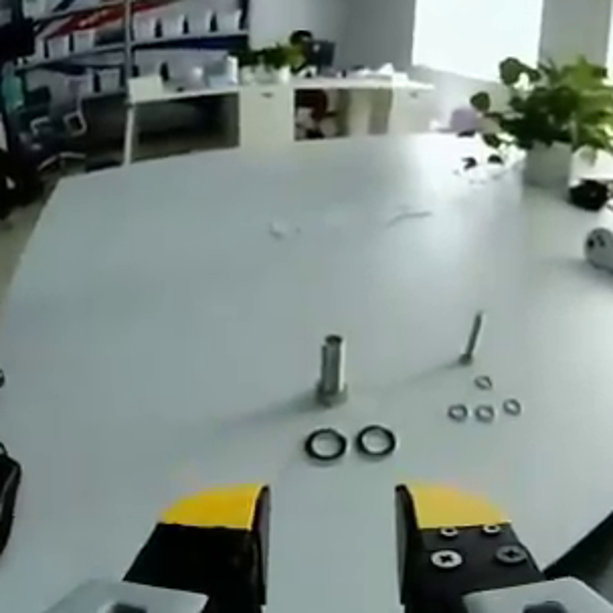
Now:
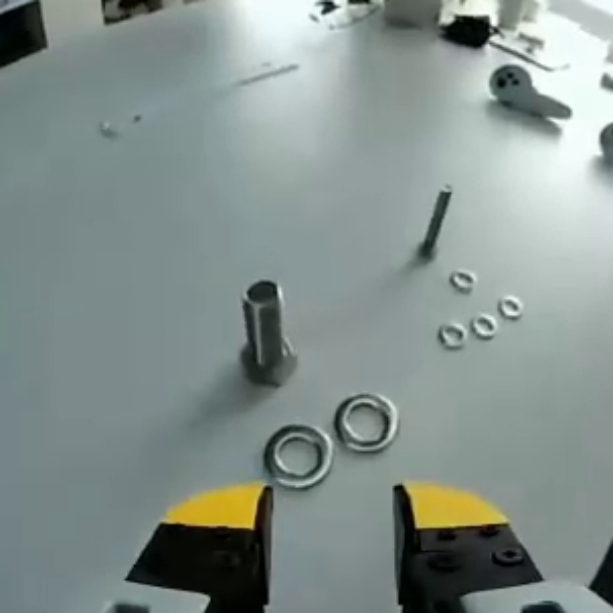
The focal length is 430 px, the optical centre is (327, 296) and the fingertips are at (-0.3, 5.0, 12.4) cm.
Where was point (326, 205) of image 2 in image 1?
[409, 315]
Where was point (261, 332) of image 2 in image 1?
[329, 368]
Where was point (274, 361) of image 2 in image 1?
[332, 391]
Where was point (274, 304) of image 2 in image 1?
[337, 351]
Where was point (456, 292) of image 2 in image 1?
[476, 387]
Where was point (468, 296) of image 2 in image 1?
[483, 391]
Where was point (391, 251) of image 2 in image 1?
[442, 353]
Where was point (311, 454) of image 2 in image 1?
[336, 445]
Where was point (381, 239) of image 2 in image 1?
[439, 344]
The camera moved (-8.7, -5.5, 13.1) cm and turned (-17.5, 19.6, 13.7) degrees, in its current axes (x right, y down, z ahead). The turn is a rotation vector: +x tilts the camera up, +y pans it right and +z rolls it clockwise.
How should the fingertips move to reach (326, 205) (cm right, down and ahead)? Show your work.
Same point in image 1: (409, 315)
Lens distortion: small
Without the rotation = (409, 315) rotated by (17.5, -19.6, -13.7) degrees = (247, 178)
Shift in x = 247 − 326 = -79 px
Pixels from centre = 247 − 327 = -80 px
Depth = (focal length × move right − pixels from centre × move ahead) / shift = (430 × (-8.7) − (-80) × 13.1) / (-79) = (-3741 − (-1048)) / (-79) = -2693 / (-79) = 34.1 cm
Right of the camera ≈ -0.1 cm
Down from the camera ≈ -7.4 cm
Offset = (right, down, depth) − fingertips = (-0.1, -7.4, 34.1) − (-0.3, 5.0, 12.4) = (0.2, -12.4, 21.7) cm
If I closed now, would that point be between the fingertips? no
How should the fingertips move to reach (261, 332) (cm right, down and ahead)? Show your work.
Same point in image 1: (329, 368)
Lens distortion: small
Without the rotation = (329, 368) rotated by (17.5, -19.6, -13.7) degrees = (179, 252)
Shift in x = 179 − 261 = -82 px
Pixels from centre = 179 − 327 = -148 px
Depth = (focal length × move right − pixels from centre × move ahead) / shift = (430 × (-8.7) − (-148) × 13.1) / (-82) = (-3741 − (-1938.8)) / (-82) = -1802.2 / (-82) = 22.0 cm
Right of the camera = (x − centre x) × depth / focal length = (261 − 327) × 22.0 / 430 = -3.4 cm
Down from the camera = (y − centre y) × depth / focal length = (332 − 296) × 22.0 / 430 = 1.8 cm
Offset = (right, down, depth) − fingertips = (-3.4, 1.8, 22.0) − (-0.3, 5.0, 12.4) = (-3.1, -3.2, 9.6) cm
If I closed now, would that point be between the fingertips? no
